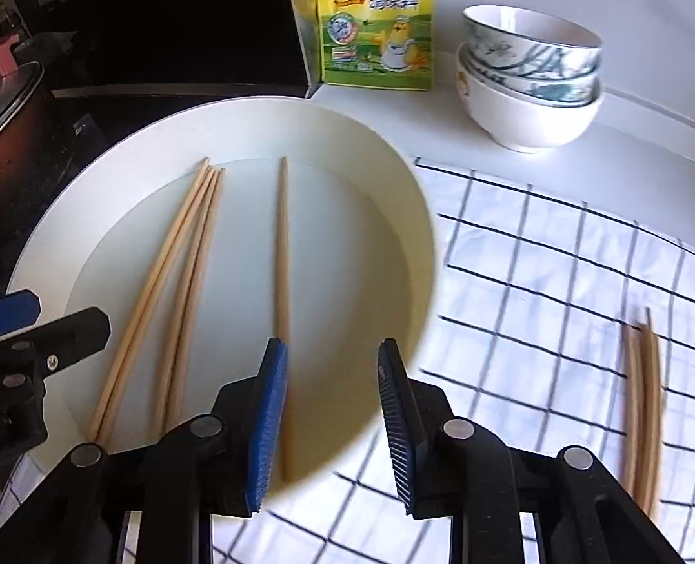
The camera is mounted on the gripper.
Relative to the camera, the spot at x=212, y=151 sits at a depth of 30.6 cm.
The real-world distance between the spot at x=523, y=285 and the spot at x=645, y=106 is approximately 27.8 cm.
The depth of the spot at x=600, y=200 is 29.8 cm.
